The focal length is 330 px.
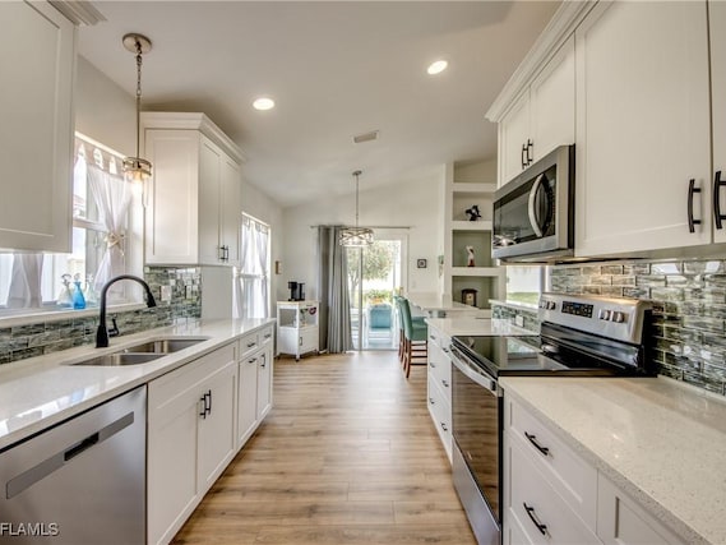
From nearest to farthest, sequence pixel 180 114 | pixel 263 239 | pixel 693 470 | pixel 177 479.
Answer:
pixel 693 470
pixel 177 479
pixel 180 114
pixel 263 239

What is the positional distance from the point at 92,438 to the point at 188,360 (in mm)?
517

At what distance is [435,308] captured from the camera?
364 centimetres

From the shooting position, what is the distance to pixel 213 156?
2536 millimetres

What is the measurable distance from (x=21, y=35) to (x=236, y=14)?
82 cm

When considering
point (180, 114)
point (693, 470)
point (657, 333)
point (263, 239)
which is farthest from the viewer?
point (263, 239)

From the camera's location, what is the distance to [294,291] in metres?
5.14

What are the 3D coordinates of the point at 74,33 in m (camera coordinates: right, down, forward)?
(-1.13, -0.94, 1.36)

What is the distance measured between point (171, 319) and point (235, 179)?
1.27 m

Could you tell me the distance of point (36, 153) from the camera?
122cm

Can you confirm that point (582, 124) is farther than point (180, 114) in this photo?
No

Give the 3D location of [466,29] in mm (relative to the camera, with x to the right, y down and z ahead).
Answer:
(633, -1472, 1963)

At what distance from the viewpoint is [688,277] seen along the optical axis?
3.55ft

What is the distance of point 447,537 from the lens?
5.23 ft

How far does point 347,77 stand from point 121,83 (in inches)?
54.3

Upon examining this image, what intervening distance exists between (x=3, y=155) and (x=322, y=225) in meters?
4.34

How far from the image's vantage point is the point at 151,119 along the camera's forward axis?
7.49 feet

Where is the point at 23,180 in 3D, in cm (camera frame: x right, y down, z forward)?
(-115, -31, 118)

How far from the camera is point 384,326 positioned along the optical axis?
5.56 metres

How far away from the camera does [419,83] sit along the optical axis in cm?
246

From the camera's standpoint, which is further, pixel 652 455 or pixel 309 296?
pixel 309 296

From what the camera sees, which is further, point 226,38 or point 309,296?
point 309,296

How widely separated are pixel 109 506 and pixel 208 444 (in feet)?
2.27
